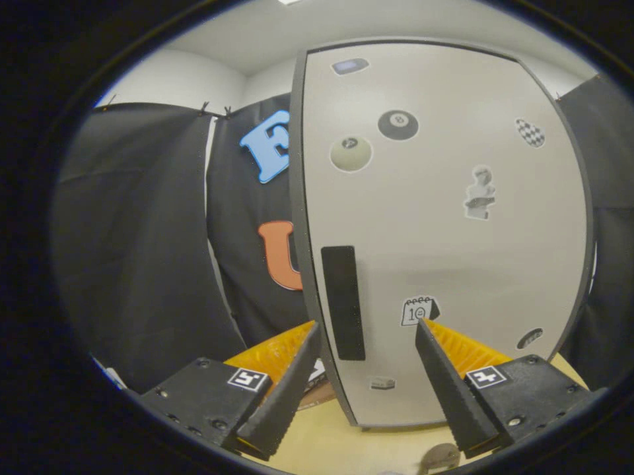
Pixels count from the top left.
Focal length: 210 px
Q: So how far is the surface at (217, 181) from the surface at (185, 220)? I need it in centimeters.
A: 26.3 centimeters.
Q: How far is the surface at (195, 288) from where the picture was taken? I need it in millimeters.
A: 814 millimeters.
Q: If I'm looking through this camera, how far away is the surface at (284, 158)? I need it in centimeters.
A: 82.2 centimeters.
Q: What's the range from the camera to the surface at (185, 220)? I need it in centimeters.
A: 82.0 centimeters.
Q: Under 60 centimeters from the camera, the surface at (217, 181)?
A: No.
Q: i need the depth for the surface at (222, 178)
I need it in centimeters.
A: 91.6 centimeters.
